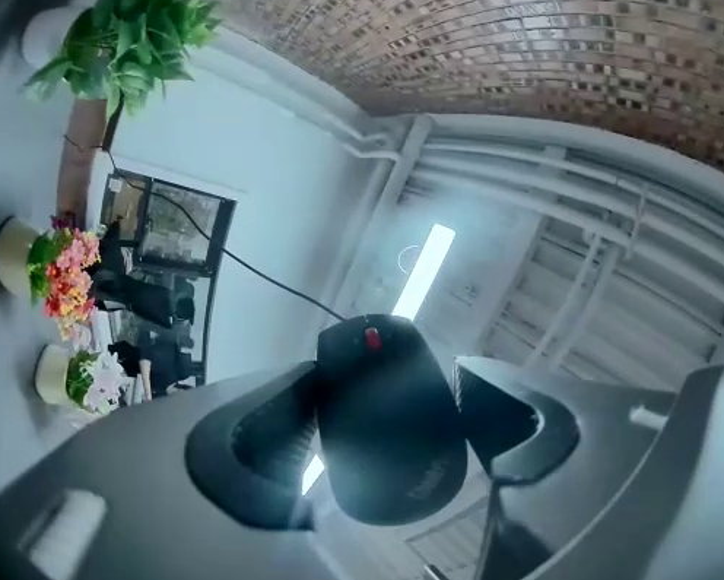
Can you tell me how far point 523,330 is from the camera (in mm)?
1446

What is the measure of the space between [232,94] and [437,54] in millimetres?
1609

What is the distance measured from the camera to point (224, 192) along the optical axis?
1735 mm

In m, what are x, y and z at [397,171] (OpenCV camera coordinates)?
(0.311, -1.066, 1.789)

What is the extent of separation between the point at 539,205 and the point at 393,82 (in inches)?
53.95

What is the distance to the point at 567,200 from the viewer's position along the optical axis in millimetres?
1000

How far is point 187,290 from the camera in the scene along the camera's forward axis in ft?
6.80

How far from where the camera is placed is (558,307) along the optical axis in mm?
1257

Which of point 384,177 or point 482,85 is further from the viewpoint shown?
point 384,177

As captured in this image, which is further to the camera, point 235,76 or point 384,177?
point 384,177

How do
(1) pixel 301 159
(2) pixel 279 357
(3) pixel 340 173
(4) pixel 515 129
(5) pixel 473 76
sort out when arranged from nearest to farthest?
(5) pixel 473 76
(4) pixel 515 129
(1) pixel 301 159
(3) pixel 340 173
(2) pixel 279 357

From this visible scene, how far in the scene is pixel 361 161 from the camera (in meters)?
2.27

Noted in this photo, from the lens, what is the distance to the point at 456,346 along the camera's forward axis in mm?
1610

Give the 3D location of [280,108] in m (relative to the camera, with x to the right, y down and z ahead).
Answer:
(-0.708, -1.448, 1.412)

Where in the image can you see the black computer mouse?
(387,422)

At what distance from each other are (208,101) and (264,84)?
0.49 meters

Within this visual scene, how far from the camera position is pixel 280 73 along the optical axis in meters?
1.36

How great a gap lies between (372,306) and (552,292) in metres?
1.80
